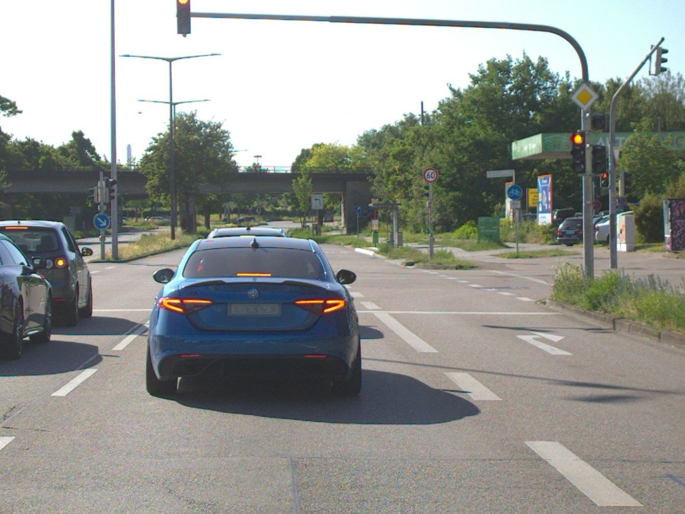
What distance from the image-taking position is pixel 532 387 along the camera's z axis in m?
17.4

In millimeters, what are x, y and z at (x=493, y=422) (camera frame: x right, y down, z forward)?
(1198, 1301, 14355)

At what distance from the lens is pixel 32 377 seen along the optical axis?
1779 centimetres

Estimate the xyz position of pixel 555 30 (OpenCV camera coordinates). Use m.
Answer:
(4.15, -4.39, 35.47)

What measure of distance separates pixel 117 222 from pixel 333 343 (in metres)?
56.4

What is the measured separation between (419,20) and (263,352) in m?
21.0

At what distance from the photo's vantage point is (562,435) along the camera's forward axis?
44.6ft

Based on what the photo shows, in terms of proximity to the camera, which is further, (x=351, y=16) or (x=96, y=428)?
(x=351, y=16)

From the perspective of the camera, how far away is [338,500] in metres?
10.1

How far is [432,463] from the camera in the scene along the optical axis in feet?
39.0

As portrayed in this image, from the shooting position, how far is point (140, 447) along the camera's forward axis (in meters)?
12.5

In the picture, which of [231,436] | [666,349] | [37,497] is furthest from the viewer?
[666,349]

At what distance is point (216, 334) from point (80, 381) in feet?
8.23

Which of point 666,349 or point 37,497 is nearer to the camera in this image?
point 37,497

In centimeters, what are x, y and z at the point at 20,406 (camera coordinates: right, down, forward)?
(-268, 124, 1496)

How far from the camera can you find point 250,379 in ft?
51.1

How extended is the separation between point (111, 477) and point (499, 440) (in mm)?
3339

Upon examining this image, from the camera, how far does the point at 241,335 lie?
1523 cm

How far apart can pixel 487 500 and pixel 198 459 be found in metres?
2.42

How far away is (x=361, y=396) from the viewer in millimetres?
16045

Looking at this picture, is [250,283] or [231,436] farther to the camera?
[250,283]

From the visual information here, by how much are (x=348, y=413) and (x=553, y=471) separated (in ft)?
11.9

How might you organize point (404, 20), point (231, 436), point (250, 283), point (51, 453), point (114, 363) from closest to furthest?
point (51, 453)
point (231, 436)
point (250, 283)
point (114, 363)
point (404, 20)
